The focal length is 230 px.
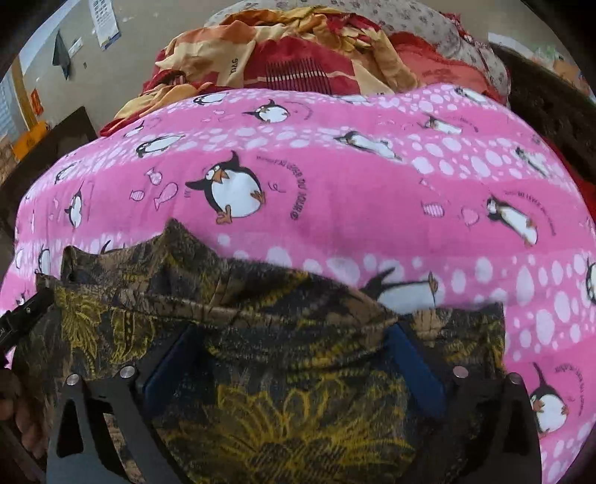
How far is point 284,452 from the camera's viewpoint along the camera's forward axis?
0.07 metres

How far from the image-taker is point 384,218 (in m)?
0.11

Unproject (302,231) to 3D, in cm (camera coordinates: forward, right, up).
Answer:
(10.6, 0.4, 1.1)

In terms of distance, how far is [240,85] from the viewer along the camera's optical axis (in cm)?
41.1

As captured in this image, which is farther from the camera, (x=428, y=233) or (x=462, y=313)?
(x=428, y=233)

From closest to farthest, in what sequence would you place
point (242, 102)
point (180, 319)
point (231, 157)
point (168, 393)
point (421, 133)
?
point (168, 393) < point (180, 319) < point (231, 157) < point (421, 133) < point (242, 102)

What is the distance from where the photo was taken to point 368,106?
0.21m

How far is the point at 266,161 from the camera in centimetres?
13.0

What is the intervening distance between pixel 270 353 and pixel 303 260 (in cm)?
4.2

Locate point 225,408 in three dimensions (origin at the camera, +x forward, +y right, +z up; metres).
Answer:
(0.078, -0.029, -0.064)

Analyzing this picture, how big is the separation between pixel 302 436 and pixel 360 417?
2.5 cm

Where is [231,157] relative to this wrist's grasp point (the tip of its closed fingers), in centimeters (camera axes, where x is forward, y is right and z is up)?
(0.9, -4.3, 10.2)

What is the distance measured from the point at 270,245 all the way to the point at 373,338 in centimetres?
6.1

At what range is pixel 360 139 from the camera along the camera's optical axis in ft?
0.54

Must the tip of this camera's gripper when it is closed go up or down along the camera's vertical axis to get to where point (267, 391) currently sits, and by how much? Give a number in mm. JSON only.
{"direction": "down", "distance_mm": 19}

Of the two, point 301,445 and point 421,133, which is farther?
point 421,133

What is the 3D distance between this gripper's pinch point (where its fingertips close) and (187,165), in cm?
12.3

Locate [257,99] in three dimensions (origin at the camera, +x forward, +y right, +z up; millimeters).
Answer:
(226, -45, 188)

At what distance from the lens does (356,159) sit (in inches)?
5.04

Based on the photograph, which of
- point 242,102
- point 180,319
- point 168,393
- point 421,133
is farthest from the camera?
point 242,102

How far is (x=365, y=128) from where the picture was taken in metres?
0.18

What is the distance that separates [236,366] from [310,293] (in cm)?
4.5

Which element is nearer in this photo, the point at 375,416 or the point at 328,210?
the point at 375,416

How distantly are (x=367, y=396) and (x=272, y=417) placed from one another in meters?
0.04

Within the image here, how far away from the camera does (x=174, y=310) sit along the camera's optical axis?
0.09 metres

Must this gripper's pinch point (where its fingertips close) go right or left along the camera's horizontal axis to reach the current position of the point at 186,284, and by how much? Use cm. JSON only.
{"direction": "left", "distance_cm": 5.1}

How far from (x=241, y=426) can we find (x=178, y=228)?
9.9cm
